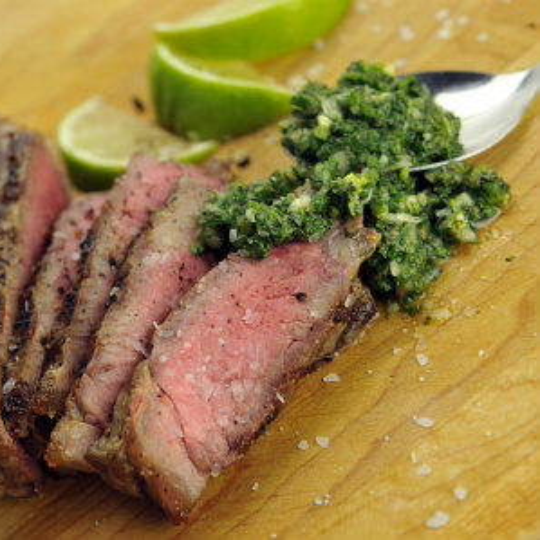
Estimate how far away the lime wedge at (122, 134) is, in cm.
43.6
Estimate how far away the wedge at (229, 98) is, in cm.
43.0
